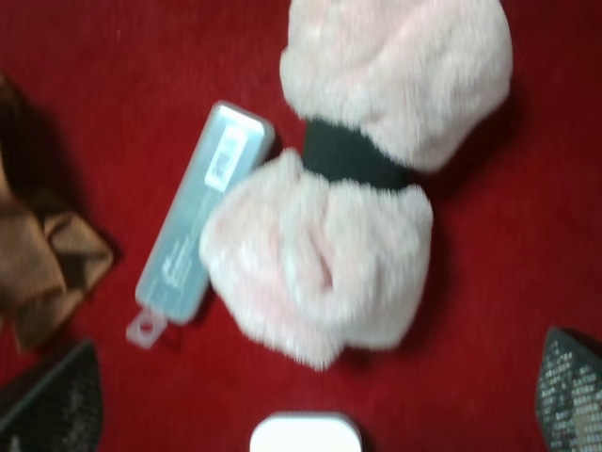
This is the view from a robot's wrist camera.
How far away does the pink plush towel located at x=320, y=273 sit from the point where this was shot? Don't use digits.

twenty-two centimetres

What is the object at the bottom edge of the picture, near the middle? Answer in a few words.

A white object with rounded corners

How far would I have to move to get from the pink plush towel located at x=320, y=273 to point x=486, y=53 in a straight line? Don't use digits.

ten centimetres

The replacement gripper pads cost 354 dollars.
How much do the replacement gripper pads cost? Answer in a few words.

354 dollars

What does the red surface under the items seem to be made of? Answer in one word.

Fabric

From where this photo was taken, how far away is point x=261, y=186? Don't use digits.

twenty-six centimetres

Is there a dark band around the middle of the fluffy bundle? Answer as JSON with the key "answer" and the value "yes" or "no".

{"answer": "yes"}

